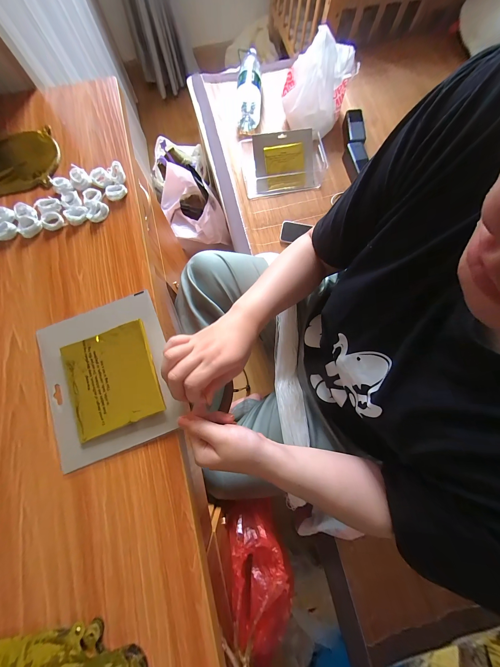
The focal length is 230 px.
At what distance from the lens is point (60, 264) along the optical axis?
0.341 m

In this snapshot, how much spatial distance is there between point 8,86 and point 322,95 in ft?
2.602

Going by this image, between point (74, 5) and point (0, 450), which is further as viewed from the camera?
point (74, 5)

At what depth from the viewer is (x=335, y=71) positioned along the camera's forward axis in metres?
0.695

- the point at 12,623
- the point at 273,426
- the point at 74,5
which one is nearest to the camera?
the point at 12,623

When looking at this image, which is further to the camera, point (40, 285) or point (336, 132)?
point (336, 132)

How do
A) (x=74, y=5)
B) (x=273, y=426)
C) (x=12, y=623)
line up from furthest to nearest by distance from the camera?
(x=74, y=5) > (x=273, y=426) > (x=12, y=623)

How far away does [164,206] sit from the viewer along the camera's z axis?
1058mm

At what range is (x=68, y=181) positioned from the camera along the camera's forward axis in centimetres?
36.0

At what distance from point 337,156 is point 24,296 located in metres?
0.953

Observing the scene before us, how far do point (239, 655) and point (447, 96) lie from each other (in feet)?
2.293

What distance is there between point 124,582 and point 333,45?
123.9 cm

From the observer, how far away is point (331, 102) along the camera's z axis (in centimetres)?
74.8

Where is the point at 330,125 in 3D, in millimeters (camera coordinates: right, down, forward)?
(283, -729, 803)

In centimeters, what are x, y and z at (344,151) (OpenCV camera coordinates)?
(31.9, -61.5, 77.4)

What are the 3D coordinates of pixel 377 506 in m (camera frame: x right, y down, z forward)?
(0.171, 0.232, 0.306)

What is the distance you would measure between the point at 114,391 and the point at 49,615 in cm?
23.4

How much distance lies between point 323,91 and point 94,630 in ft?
4.050

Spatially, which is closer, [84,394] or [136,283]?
[84,394]

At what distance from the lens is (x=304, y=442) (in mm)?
442

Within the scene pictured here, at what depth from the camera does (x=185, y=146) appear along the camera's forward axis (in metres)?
1.043

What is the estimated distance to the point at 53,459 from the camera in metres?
0.282

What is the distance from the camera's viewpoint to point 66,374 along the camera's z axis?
0.301 m
